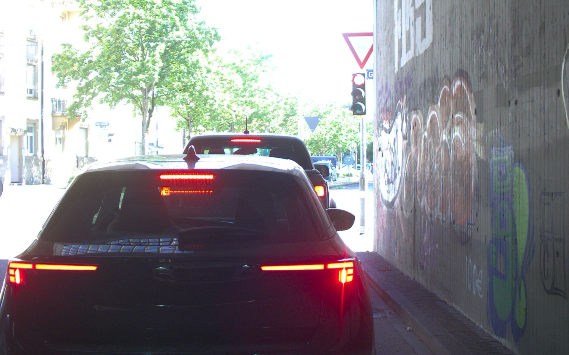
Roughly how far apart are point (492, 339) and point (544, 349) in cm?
139

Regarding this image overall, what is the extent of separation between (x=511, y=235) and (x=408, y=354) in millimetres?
1265

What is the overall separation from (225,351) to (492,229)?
4485 mm

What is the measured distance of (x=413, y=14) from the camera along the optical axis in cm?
1259

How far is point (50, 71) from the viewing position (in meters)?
60.5

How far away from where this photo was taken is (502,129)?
796 cm

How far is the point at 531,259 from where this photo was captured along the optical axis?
7165 millimetres

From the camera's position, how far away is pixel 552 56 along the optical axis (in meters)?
6.63

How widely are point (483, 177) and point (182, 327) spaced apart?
4.97 meters

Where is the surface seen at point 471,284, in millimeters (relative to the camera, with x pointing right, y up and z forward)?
(1705, -991, 9142)

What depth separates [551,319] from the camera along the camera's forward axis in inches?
259

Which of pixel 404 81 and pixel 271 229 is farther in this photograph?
pixel 404 81

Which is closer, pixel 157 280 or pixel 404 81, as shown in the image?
pixel 157 280

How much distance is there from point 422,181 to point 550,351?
5.35 meters

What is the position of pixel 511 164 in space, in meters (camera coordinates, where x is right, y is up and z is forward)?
(1.72, 0.07, 7.63)

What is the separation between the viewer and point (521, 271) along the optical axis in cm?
737

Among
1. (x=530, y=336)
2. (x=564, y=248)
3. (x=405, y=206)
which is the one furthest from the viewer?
(x=405, y=206)

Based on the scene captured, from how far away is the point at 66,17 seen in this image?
6180cm

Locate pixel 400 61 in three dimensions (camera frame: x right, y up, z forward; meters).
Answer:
(1.61, 1.53, 13.82)

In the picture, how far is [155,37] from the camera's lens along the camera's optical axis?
186 feet

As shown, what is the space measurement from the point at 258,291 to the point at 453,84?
20.1ft

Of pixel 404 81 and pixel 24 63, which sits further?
pixel 24 63

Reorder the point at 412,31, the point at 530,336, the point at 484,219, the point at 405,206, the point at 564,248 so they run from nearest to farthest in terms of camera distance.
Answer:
the point at 564,248
the point at 530,336
the point at 484,219
the point at 412,31
the point at 405,206
